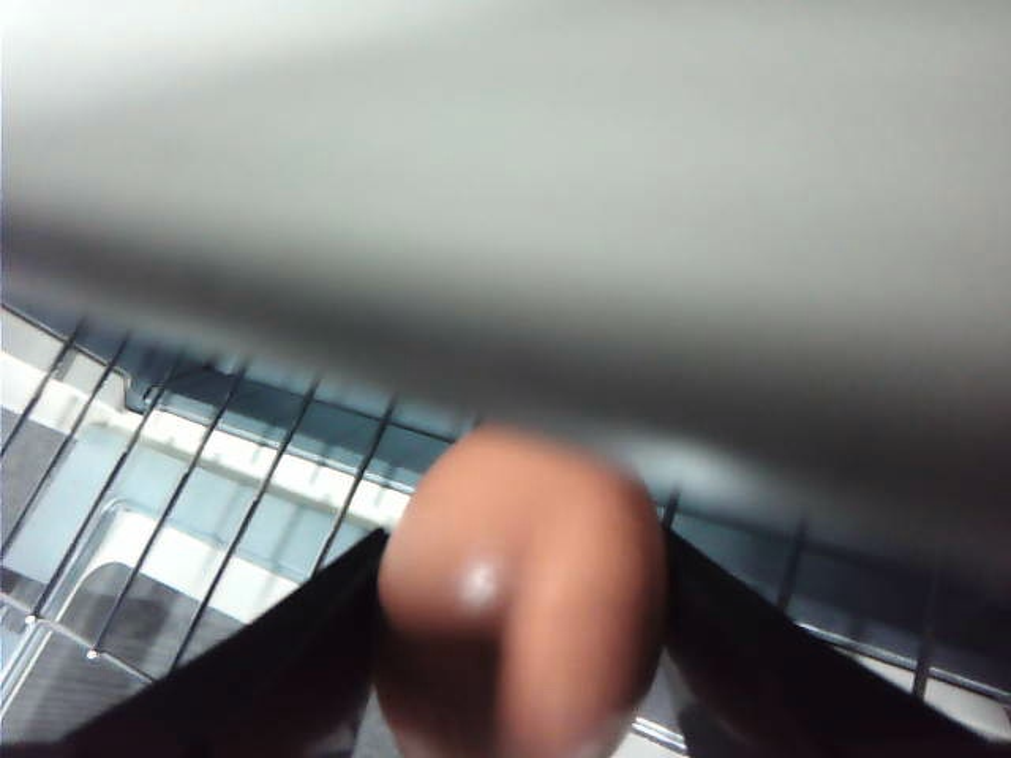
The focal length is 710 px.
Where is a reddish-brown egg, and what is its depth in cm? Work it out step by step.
Location: (522, 575)
Edge pixels: (379, 590), (663, 594)
Size in the image = √((663 - 379)² + (594 - 590)²) = 284 px
Real size ≈ 3.8 cm
Distance = focal length · real size / size in the image = 710 · 3.8 / 284 = 9.5 cm
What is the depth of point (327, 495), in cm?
20.6
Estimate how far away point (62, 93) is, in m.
0.13
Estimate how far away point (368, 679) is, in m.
0.10
